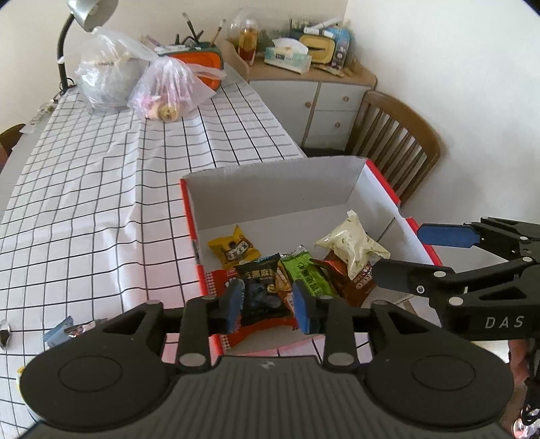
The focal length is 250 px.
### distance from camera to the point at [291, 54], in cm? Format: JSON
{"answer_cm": 76.8}

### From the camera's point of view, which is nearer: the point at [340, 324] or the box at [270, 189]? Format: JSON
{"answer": "point at [340, 324]"}

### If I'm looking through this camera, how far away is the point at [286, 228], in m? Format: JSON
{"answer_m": 0.396}

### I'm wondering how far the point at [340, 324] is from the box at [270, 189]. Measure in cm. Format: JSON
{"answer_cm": 28.9}

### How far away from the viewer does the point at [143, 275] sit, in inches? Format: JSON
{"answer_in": 12.1}

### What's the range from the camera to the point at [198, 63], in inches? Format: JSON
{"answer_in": 21.2}

